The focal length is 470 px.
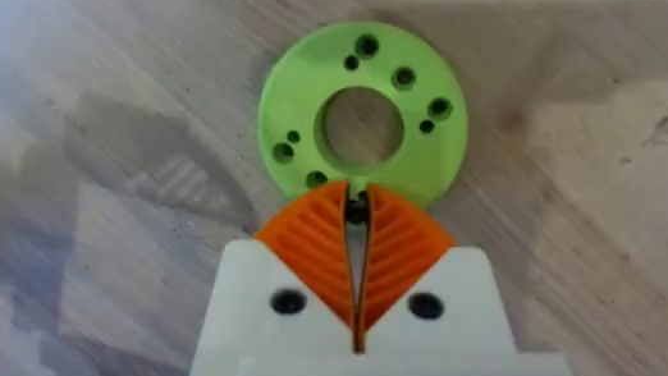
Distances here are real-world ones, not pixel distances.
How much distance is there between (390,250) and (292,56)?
0.093 meters

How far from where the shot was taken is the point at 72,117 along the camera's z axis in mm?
235

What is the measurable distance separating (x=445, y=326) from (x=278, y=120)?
114mm

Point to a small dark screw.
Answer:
(360, 206)

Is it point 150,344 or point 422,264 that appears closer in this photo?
point 422,264

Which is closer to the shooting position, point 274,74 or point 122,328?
point 274,74

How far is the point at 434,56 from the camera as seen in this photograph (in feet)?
0.624

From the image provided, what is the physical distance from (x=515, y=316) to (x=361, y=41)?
148 mm

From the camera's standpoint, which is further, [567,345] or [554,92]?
[567,345]

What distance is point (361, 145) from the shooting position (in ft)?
0.707

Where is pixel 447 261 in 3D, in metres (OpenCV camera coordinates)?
(0.037, 0.024, 0.153)

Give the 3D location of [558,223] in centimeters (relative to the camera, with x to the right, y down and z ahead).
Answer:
(10.2, 1.6, 21.2)

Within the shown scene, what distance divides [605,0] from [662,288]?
0.431 feet

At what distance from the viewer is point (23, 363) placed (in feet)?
0.915

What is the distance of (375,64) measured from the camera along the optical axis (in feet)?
0.639

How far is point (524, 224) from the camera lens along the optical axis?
0.703 ft

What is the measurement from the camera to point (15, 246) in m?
0.259

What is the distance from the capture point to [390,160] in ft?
0.665
